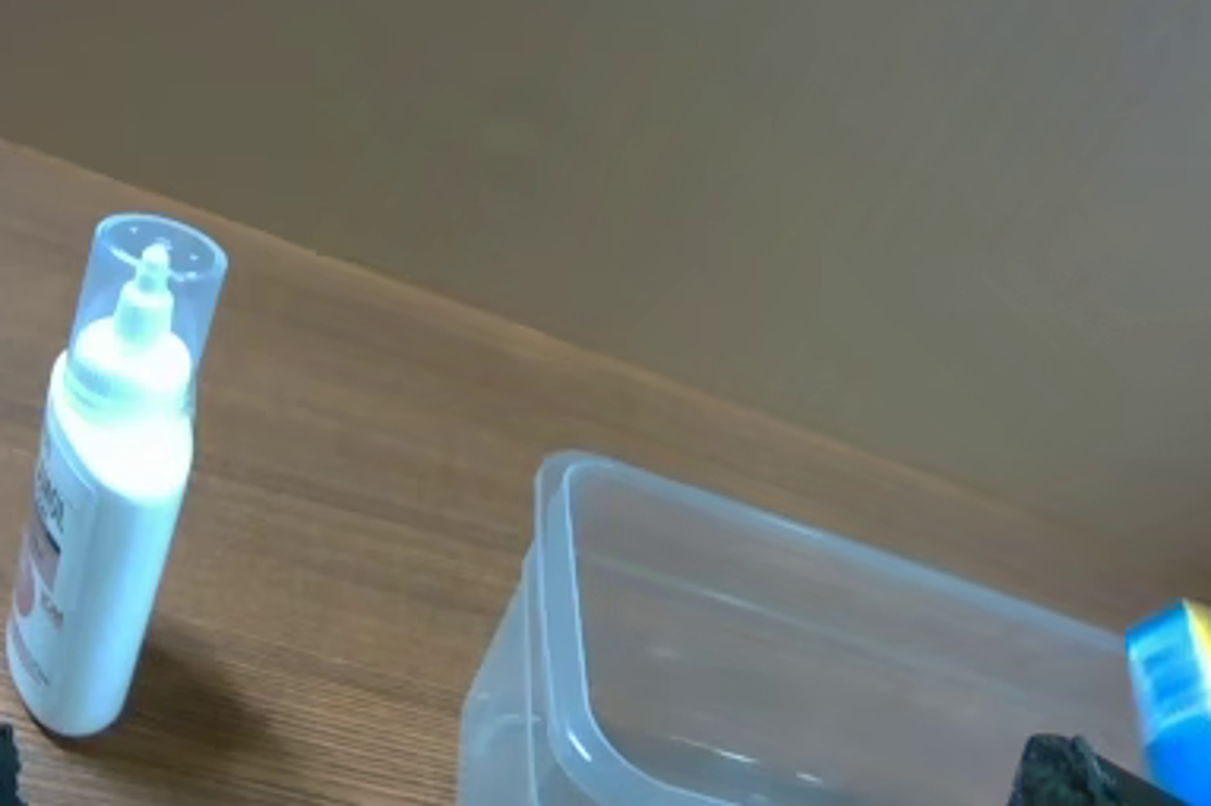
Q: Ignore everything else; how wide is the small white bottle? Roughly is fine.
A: 0.03 m
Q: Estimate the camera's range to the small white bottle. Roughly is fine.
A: 0.24 m
